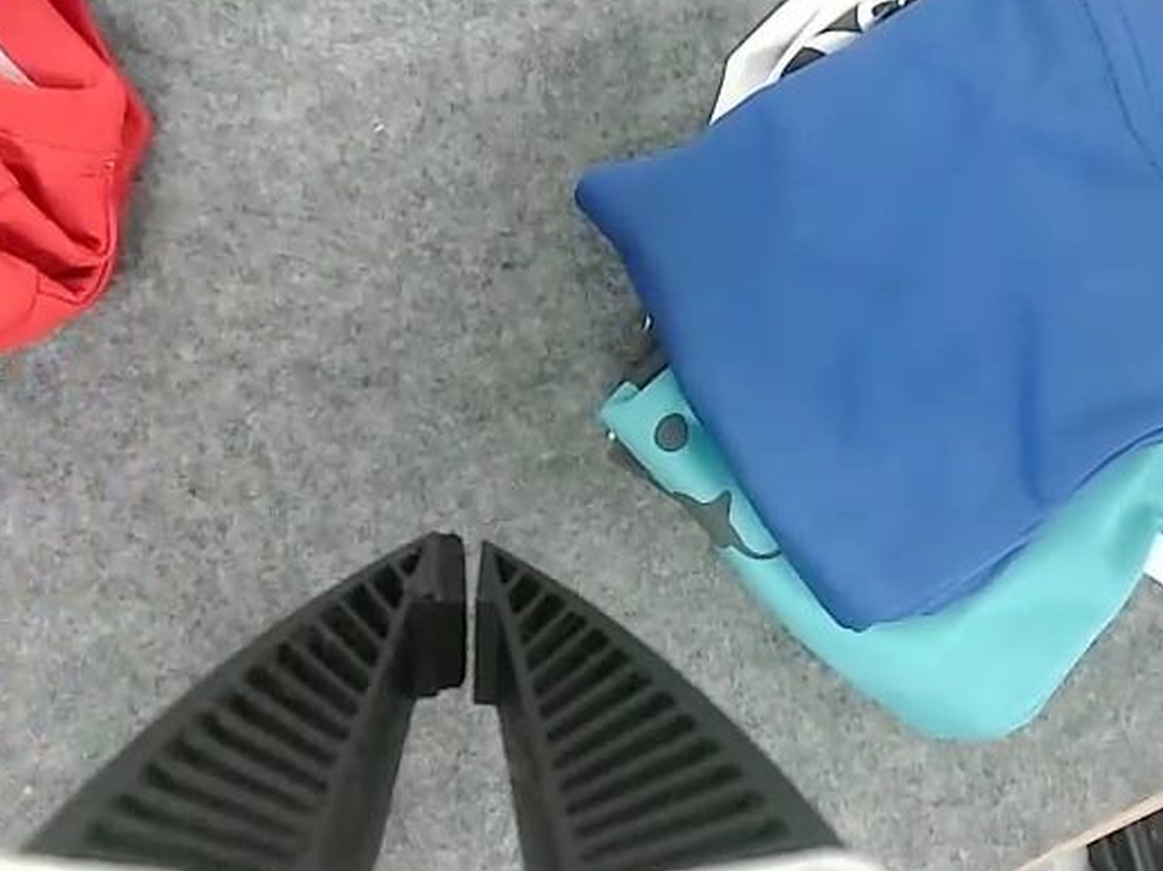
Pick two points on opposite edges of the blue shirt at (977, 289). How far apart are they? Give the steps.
True size ≈ 12.9 cm
Edge pixels: (851, 50), (1082, 487)
Size in the image = √((1082 - 851)² + (487 - 50)²) = 494 px
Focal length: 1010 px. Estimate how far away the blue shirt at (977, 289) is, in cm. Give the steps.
Distance from the camera = focal length · true size / size in the image = 1010 · 12.9 / 494 = 26.4 cm
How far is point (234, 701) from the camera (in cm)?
9.9
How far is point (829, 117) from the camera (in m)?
0.273
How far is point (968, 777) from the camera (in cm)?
32.5
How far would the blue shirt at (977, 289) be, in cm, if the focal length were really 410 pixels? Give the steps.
Distance from the camera = focal length · true size / size in the image = 410 · 12.9 / 494 = 10.7 cm
